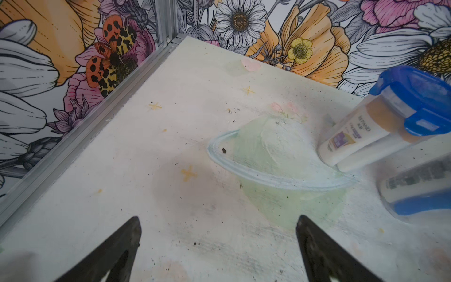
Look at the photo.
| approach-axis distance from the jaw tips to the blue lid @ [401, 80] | 113 mm. |
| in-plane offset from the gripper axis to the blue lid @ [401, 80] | Right by 194 mm, up by 62 mm. |
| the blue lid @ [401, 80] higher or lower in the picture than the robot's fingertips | Higher. |
